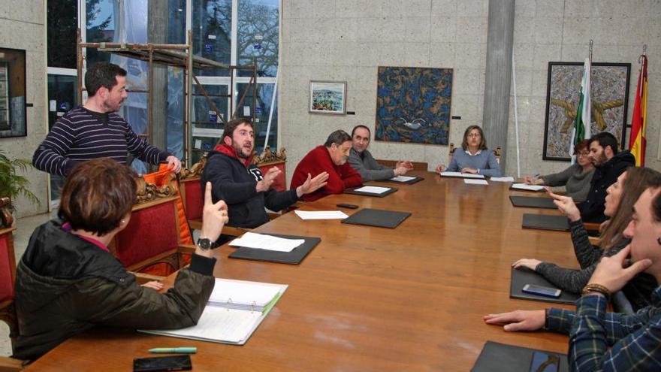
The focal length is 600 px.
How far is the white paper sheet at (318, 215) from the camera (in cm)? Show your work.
Edge pixels: (296, 214), (348, 215)
Actual size across the view ≈ 31.3 cm
Size in pixels = √((348 - 296)² + (215 - 214)²) = 52 px
Depth = focal length · actual size / size in pixels = 600 · 31.3 / 52 = 361.2 cm
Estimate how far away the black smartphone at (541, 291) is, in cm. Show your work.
Edge pixels: (522, 288), (561, 294)
Actual size across the view ≈ 14.2 cm
Size in pixels = √((561 - 522)² + (294 - 288)²) = 39 px
Depth = focal length · actual size / size in pixels = 600 · 14.2 / 39 = 218.5 cm
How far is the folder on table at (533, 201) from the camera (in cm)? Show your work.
Edge pixels: (510, 201), (553, 202)
Actual size across the view ≈ 32.5 cm
Size in pixels = √((553 - 510)² + (202 - 201)²) = 43 px
Depth = focal length · actual size / size in pixels = 600 · 32.5 / 43 = 453.5 cm
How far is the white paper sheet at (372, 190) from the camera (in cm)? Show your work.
Edge pixels: (354, 191), (391, 189)
Actual size across the view ≈ 29.5 cm
Size in pixels = √((391 - 354)² + (191 - 189)²) = 37 px
Depth = focal length · actual size / size in pixels = 600 · 29.5 / 37 = 478.4 cm
